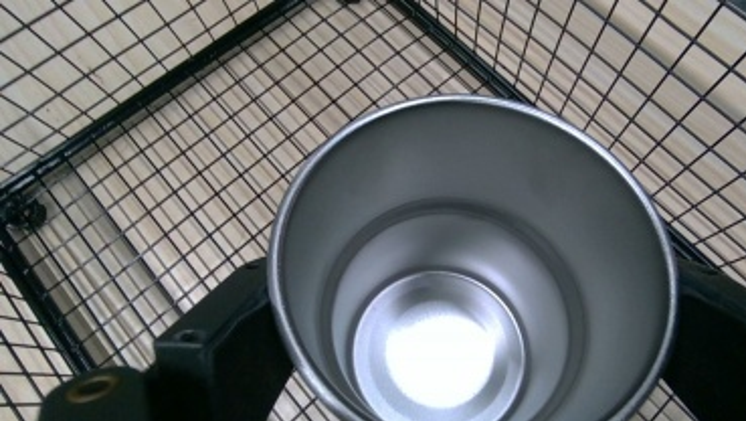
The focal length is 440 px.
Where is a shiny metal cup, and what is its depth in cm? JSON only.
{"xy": [472, 272], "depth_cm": 12.8}
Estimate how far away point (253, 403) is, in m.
0.071
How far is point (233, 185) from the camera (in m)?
0.191
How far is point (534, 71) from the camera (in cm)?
20.5
